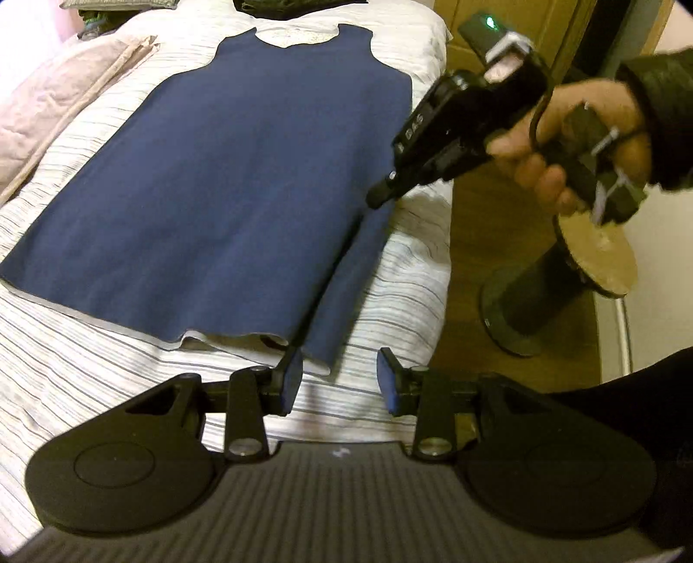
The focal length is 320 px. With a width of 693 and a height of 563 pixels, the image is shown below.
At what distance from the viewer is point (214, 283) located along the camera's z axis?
230mm

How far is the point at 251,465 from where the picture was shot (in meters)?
0.06

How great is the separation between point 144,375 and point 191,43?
66.2cm

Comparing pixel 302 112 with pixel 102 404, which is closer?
pixel 102 404

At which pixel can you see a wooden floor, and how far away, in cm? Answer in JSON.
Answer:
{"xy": [476, 259], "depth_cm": 103.1}

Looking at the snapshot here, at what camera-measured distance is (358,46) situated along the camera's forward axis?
1.469ft

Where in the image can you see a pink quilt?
(52, 100)

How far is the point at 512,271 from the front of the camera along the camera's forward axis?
3.247 feet

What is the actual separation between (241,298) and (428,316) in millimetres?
143

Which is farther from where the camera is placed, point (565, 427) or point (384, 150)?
point (384, 150)

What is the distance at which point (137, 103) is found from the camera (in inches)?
14.06

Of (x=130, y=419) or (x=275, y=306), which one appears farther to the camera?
(x=275, y=306)

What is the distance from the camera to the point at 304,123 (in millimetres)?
324

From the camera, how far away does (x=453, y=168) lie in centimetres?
20.9

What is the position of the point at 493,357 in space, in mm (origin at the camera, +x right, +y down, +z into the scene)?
(456, 216, 906)

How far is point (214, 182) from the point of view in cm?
27.6

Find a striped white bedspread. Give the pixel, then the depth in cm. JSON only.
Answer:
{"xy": [87, 376], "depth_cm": 18.3}

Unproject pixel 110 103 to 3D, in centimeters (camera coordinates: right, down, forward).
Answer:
(-40.1, -31.2, 36.4)

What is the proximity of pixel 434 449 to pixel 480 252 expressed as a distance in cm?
108.9

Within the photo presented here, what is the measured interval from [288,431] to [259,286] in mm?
105
